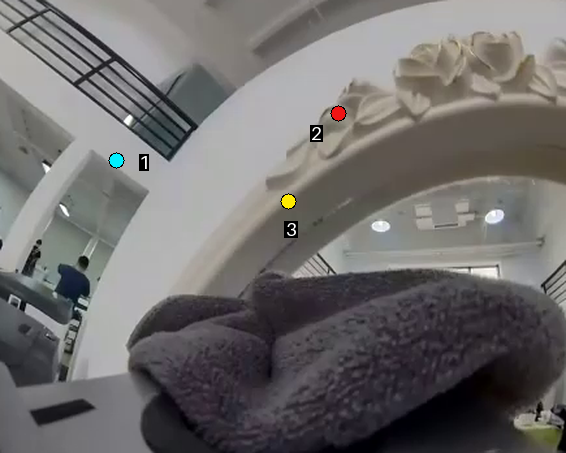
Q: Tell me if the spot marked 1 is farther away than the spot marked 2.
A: yes
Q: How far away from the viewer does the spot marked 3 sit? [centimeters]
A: Roughly 13.2cm.
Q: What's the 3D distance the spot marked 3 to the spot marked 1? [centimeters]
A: That's roughly 234.0cm.
